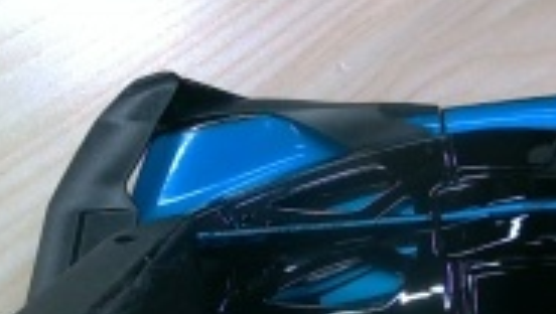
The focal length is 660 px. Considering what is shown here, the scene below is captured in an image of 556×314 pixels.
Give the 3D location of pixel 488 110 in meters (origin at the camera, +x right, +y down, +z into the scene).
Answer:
(0.033, -0.008, 0.101)

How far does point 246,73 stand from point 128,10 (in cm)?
4.1

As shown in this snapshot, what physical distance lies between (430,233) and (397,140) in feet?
0.055

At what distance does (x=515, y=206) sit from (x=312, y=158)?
0.031 metres

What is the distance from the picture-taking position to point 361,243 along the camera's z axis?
8.9 centimetres

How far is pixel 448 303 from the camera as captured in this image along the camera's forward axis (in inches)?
3.27

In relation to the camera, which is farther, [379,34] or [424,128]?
[379,34]

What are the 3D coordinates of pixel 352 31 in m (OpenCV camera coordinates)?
(0.019, -0.032, 0.171)

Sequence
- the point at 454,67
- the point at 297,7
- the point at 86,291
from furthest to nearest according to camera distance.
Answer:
1. the point at 297,7
2. the point at 454,67
3. the point at 86,291

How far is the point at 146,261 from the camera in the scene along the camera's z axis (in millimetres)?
80

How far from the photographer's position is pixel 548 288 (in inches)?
3.20

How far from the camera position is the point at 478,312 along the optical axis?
8.2cm

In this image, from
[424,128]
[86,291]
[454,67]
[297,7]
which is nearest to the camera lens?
[86,291]

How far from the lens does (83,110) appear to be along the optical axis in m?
0.170

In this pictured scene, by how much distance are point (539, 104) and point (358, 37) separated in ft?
0.243

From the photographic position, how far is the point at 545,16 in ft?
0.534

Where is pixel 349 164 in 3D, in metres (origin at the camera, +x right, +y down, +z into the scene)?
(0.011, 0.001, 0.097)

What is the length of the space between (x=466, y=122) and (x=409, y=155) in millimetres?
11

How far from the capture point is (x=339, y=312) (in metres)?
0.086

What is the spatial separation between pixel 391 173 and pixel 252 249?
0.022 meters

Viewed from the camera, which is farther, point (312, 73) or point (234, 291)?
point (312, 73)

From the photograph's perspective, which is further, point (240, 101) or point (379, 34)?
point (379, 34)

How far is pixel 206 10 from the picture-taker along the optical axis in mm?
183
